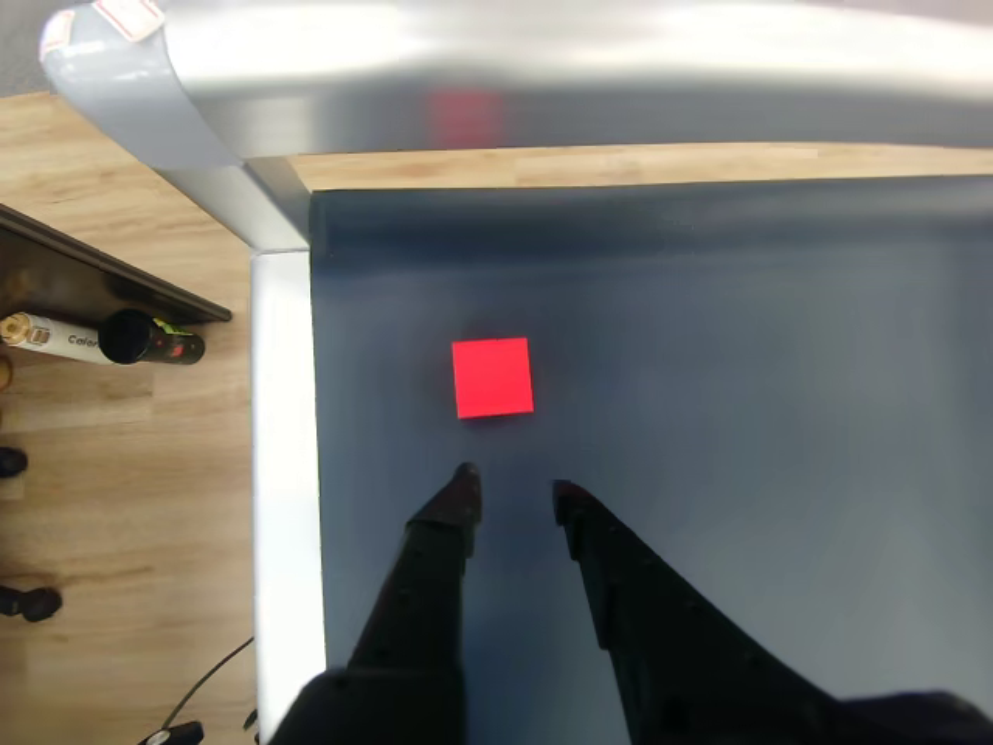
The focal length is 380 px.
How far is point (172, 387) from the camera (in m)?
0.920
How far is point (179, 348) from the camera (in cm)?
85.1
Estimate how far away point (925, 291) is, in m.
0.206
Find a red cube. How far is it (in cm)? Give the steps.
Pixel: (492, 377)
Edges: (489, 338), (495, 414)
Span in the image = sqrt((495 - 489)**2 + (414 - 338)**2) = 76 px
Actual span ~ 3.0 cm
Distance from the camera = focal length * actual span / span in the image = 380 * 3.0 / 76 = 15.0 cm
